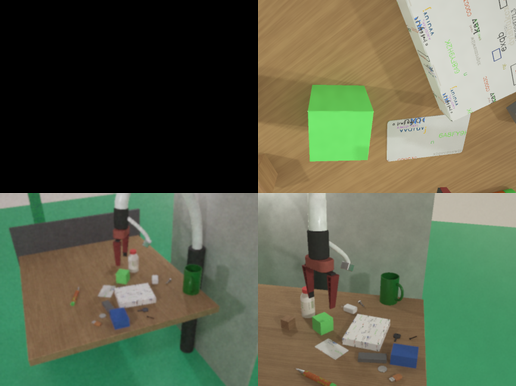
Prompt: Based on this photo, what's the distance between the block seen at column 339, row 123 and the card seen at column 425, row 137?
[A] 2.5 in
[B] 4.5 in
[C] 1.3 in
Response: B

Prompt: What's the distance between the spot at pixel column 474, row 122 and the box seen at column 487, row 29?
[A] 3.0 in
[B] 4.2 in
Response: B

Prompt: How far back from the lens is the card seen at column 425, row 137?
[A] 20.0 in
[B] 9.2 in
Response: B

Prompt: How much distance lies between the spot at pixel column 381, row 57 and the spot at pixel column 346, row 48, point to point?
Response: 1.2 in

Prompt: Are the camera and the box seen at column 487, row 29 separated by more than 10 in?
[A] Yes
[B] No
Response: B

